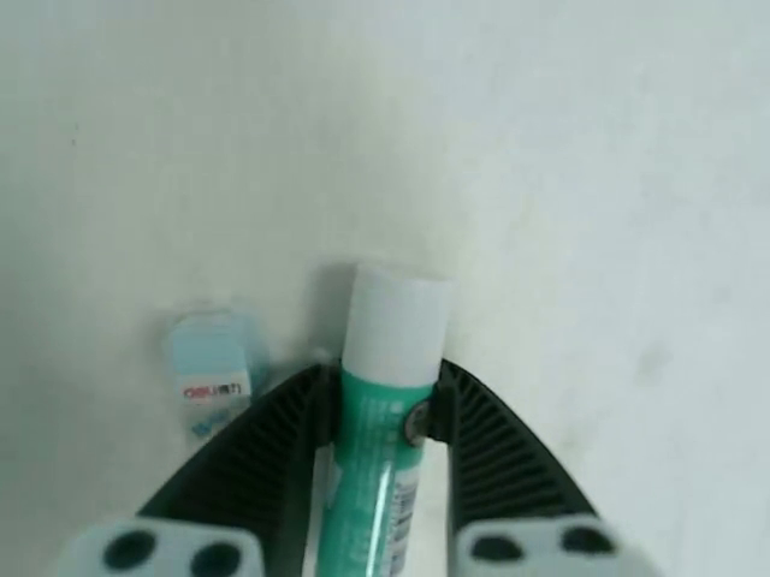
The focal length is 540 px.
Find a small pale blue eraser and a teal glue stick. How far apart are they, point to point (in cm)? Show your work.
Small pale blue eraser: pixel (213, 370), depth ≈ 13.0 cm
Teal glue stick: pixel (389, 361), depth ≈ 12.0 cm
Offset across the image ≈ 4.2 cm
Depth offset = 13.0 - 12.0 = 1.0 cm
Distance = √(offset across the image² + depth offset²) = √(4.2² + 1.0²) = 4.3 cm
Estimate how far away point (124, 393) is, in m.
0.14
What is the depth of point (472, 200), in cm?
13.2
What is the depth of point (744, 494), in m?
0.15
